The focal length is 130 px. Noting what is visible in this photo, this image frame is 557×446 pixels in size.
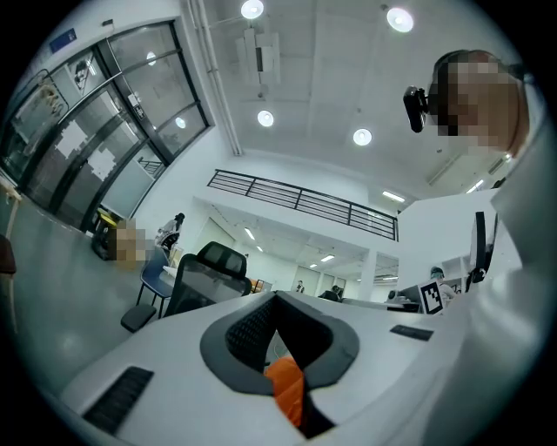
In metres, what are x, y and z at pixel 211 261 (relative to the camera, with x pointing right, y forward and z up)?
(-0.456, 0.823, -0.269)

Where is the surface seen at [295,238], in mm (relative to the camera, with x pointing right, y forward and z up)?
(603, 4468, -545)

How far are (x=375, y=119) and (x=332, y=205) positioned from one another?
3.19 meters

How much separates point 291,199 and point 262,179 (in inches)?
45.28

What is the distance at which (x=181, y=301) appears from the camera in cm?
62.2

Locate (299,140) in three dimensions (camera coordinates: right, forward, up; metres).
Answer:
(0.850, 4.591, 3.178)

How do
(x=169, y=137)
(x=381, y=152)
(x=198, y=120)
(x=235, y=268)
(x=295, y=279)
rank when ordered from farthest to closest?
(x=295, y=279) > (x=381, y=152) > (x=198, y=120) > (x=169, y=137) > (x=235, y=268)

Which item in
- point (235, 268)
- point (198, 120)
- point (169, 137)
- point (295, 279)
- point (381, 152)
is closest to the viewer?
point (235, 268)

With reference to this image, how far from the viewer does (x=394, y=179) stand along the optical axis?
12.513 feet

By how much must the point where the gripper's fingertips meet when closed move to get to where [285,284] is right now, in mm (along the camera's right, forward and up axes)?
(375, 6563, -3284)

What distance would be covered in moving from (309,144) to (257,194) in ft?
9.46

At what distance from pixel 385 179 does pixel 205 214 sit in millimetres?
6693

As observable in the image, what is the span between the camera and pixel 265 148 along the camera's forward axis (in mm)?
4440

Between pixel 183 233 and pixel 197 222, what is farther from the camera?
pixel 197 222

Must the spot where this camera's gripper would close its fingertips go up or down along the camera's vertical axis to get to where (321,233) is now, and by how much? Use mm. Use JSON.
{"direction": "down", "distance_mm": 225}

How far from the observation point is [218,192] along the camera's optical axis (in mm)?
3802

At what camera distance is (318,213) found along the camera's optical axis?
3522 millimetres

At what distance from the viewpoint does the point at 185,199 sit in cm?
350.5

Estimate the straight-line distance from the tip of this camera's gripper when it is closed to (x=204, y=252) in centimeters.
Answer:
86.0

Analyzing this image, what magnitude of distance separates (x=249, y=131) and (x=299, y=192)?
356.7cm

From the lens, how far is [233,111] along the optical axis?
3.67 metres

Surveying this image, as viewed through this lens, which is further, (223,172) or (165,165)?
(223,172)

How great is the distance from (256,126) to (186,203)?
3832mm

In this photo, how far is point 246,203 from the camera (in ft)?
11.66

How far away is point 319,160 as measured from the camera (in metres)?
4.10

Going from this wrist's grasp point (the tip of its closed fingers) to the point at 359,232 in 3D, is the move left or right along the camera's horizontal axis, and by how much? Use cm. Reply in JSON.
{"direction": "right", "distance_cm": 208.4}

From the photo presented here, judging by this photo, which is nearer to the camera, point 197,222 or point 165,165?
point 165,165
